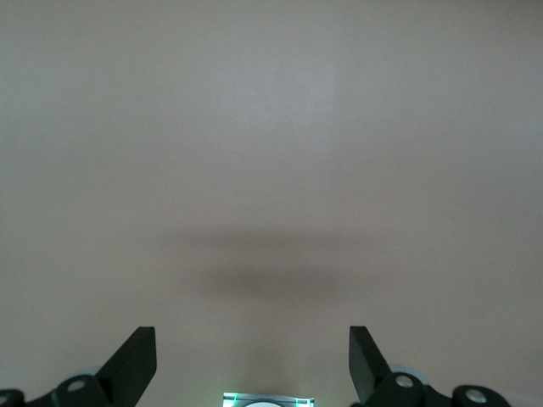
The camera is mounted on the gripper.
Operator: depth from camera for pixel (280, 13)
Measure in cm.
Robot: 56.6 cm.
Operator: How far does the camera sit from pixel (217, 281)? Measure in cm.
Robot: 65.8 cm.
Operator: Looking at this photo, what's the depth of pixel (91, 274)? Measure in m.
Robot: 0.661 m.
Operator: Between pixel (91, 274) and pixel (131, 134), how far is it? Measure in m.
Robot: 0.295 m.
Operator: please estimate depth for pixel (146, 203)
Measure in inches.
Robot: 24.9 in.
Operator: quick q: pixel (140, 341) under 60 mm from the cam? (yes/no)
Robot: No.
